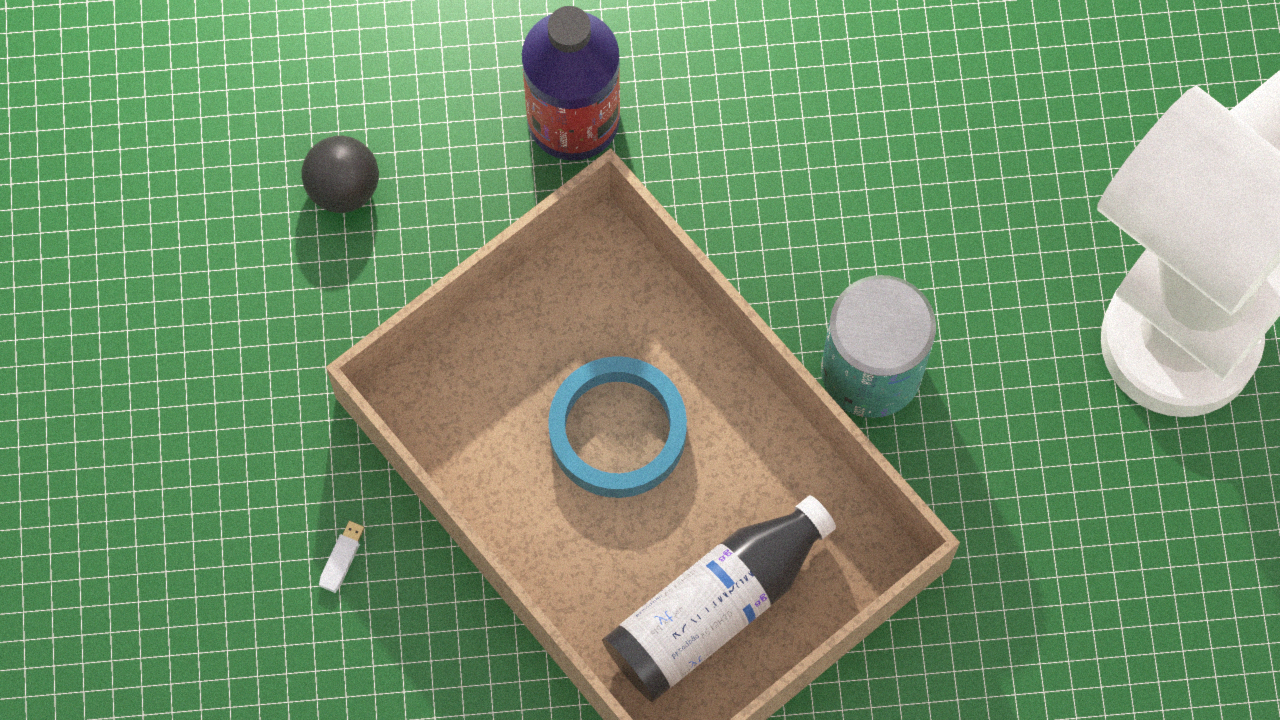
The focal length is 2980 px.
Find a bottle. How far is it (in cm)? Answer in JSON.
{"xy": [715, 599], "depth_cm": 206.1}
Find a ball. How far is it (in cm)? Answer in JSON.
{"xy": [340, 174], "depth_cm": 216.1}
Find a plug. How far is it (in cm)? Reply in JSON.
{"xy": [341, 557], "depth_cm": 212.1}
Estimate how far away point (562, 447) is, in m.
2.13
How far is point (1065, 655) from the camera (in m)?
2.11
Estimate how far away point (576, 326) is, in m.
2.18
